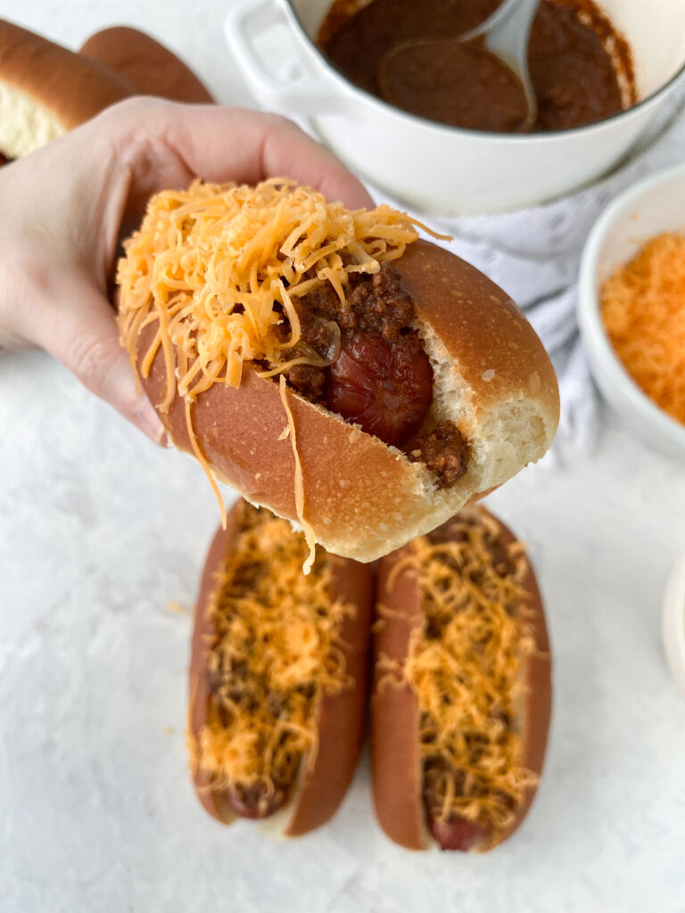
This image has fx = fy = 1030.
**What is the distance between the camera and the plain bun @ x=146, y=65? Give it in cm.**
It's 39.8 centimeters away.

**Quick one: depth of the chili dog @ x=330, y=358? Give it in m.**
0.232 meters.

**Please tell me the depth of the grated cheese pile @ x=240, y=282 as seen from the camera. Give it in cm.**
The camera is 22.8 centimeters from the grated cheese pile @ x=240, y=282.

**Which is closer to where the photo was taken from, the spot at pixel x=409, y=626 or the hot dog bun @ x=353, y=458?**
Closer: the hot dog bun @ x=353, y=458

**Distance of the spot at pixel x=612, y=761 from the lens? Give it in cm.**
37.4 centimeters or so.

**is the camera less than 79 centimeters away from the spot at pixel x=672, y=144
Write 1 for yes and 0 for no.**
1

